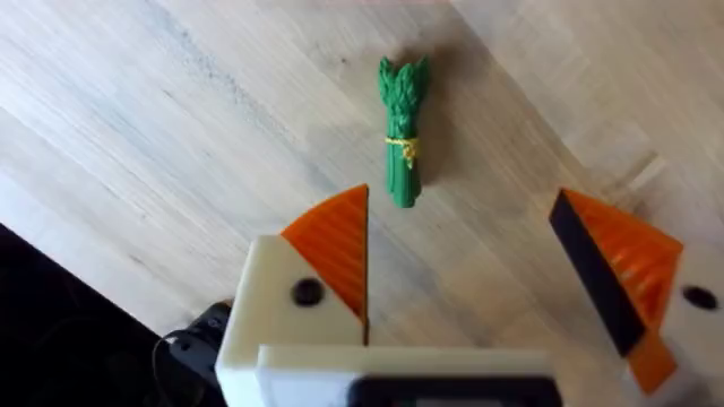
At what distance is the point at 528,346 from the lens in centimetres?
34.6

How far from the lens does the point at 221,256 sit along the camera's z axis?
1.078 ft

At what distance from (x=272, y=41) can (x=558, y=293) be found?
0.289 meters

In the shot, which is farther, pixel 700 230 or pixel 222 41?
pixel 700 230

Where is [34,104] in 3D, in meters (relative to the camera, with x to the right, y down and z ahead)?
(-0.235, -0.075, 0.298)

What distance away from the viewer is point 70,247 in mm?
332

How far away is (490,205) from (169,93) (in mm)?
247

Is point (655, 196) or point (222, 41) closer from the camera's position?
point (222, 41)

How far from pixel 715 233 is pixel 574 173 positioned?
0.403 feet

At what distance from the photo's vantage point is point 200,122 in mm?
298

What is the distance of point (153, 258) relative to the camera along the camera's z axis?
331 millimetres

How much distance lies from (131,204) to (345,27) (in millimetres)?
208

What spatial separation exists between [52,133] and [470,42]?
1.008 feet

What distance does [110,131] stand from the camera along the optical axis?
0.990 ft

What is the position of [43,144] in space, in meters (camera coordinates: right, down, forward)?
(-0.235, -0.047, 0.306)

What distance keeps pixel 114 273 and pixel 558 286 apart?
0.359 m

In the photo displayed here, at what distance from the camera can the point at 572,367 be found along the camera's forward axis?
1.154ft

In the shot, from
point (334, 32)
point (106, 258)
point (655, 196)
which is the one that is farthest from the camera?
point (106, 258)

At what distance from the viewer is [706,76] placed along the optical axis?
28.1 centimetres

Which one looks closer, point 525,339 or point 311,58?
point 311,58

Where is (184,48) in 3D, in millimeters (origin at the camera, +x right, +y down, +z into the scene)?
(-120, -110, 284)

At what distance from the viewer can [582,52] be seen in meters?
0.278

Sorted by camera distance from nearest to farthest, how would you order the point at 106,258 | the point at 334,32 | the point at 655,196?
1. the point at 334,32
2. the point at 655,196
3. the point at 106,258
